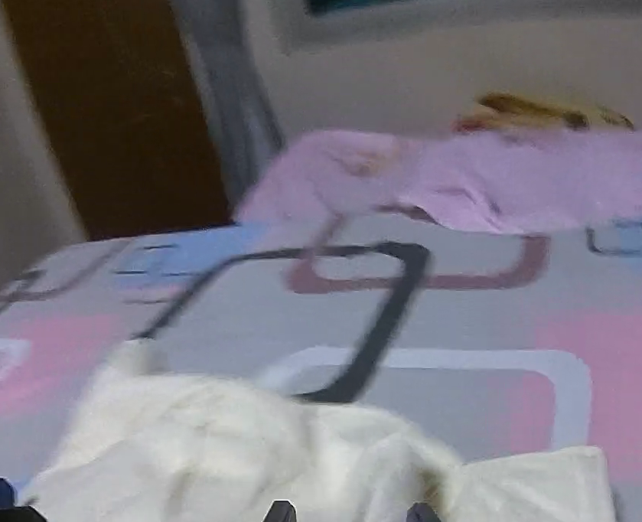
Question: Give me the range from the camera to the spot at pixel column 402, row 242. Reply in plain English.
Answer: Roughly 55.3 cm from the viewpoint.

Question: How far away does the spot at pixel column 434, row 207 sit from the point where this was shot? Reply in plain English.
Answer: I'd estimate 62.8 cm.

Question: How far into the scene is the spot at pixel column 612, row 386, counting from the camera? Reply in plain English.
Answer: Roughly 31.2 cm.

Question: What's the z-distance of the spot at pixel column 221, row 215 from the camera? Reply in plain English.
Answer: The camera is 232.1 cm from the spot at pixel column 221, row 215.

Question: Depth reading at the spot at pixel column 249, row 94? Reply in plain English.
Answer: It's about 199.5 cm away.

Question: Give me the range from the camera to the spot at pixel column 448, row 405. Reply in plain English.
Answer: Maybe 33.5 cm.

